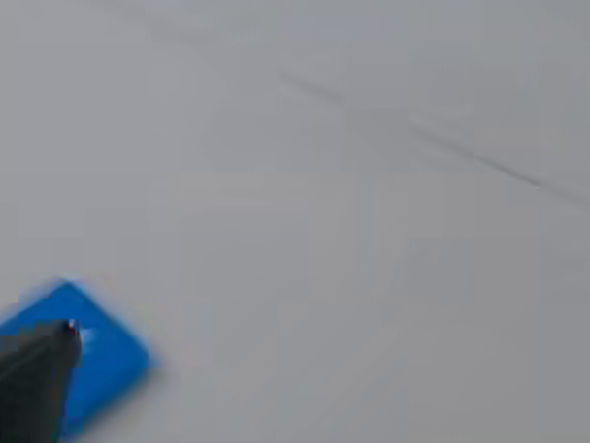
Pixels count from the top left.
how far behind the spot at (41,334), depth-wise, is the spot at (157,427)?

0.078 m farther.

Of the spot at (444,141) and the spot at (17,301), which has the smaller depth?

Closer: the spot at (17,301)

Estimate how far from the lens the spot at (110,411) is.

It's roughly 0.173 m from the lens.

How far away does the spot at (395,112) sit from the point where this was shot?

It's about 0.265 m away.

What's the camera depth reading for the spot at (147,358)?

Close to 0.181 m.

